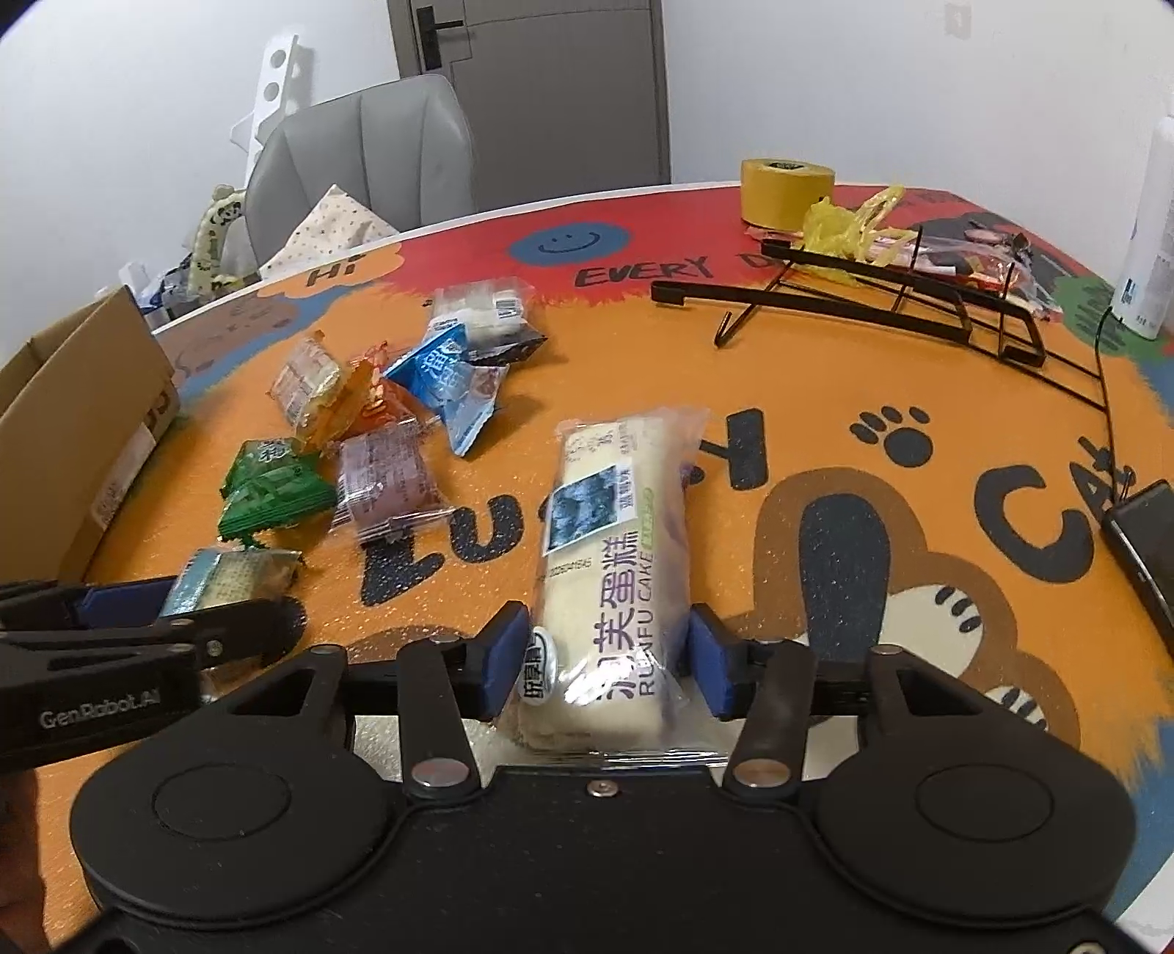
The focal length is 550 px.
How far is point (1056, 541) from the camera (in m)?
0.172
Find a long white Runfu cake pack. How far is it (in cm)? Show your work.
Location: (613, 544)
Edges: (539, 569), (689, 592)
Size in pixels = sqrt((689 - 539)^2 + (592 - 569)^2) = 152 px
Physical size: about 4.0 cm
Depth = focal length * physical size / size in pixels = 550 * 4.0 / 152 = 14.5 cm
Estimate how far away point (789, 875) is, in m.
0.040
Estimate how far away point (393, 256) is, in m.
0.433
